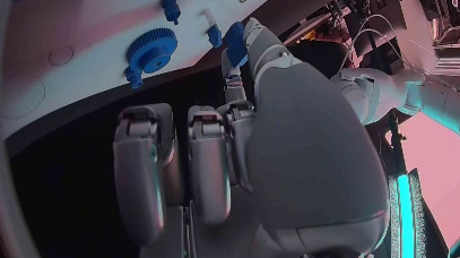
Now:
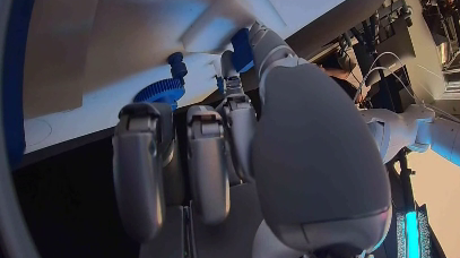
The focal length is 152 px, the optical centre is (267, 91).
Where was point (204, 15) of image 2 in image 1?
out of view
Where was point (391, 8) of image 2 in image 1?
out of view
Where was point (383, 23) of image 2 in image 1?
out of view
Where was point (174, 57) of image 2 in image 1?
out of view
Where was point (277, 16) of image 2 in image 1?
out of view
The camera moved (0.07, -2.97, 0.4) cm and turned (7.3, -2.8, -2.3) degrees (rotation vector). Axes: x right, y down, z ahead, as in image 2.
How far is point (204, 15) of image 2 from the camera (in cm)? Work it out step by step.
Same point in image 1: out of view, so can't triangulate
Estimated depth ≈ 9.2 cm
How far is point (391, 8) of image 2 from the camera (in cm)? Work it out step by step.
Same point in image 1: out of view, so can't triangulate
Estimated depth ≈ 94.5 cm
